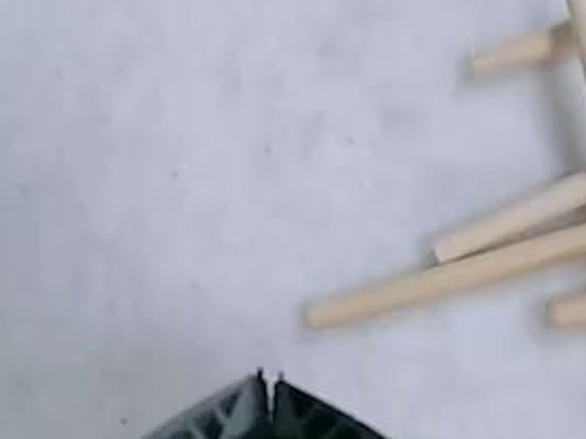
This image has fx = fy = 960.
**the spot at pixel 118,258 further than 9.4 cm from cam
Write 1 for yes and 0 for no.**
1

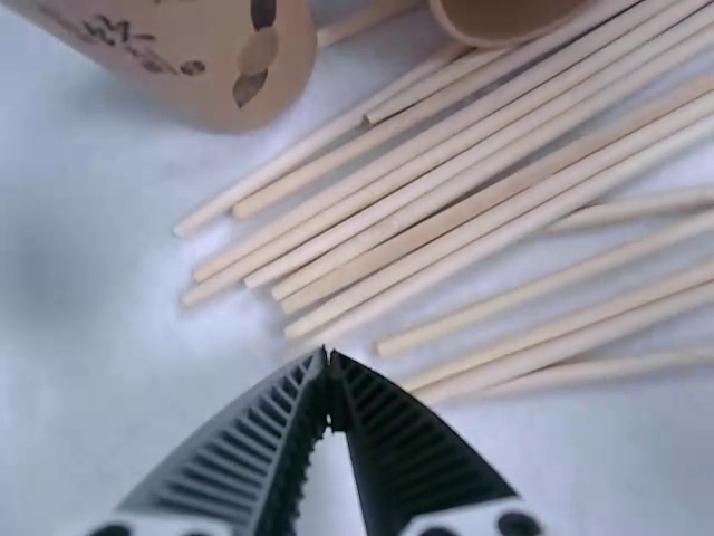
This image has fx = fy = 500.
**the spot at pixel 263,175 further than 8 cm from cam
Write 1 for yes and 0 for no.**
1

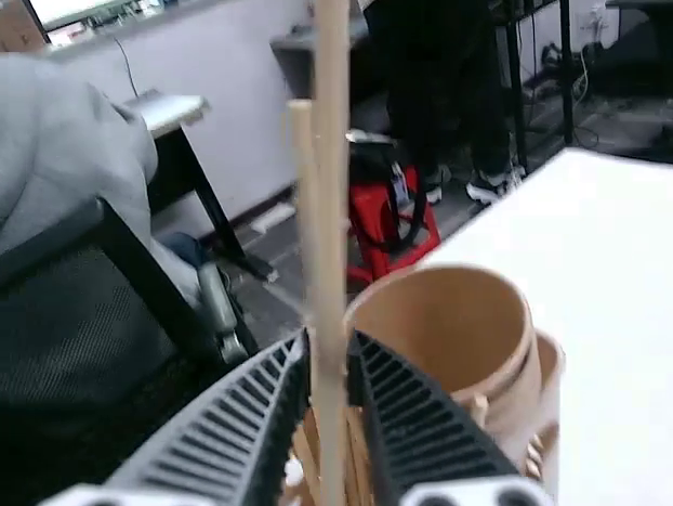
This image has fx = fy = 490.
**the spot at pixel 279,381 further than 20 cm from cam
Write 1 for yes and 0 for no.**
0

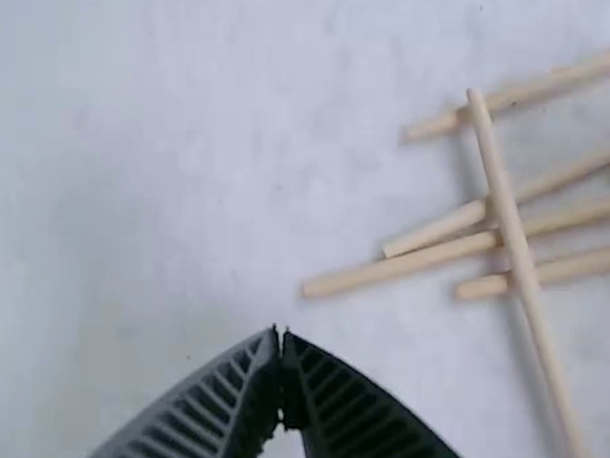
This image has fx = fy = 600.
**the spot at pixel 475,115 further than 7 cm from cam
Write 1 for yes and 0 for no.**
1

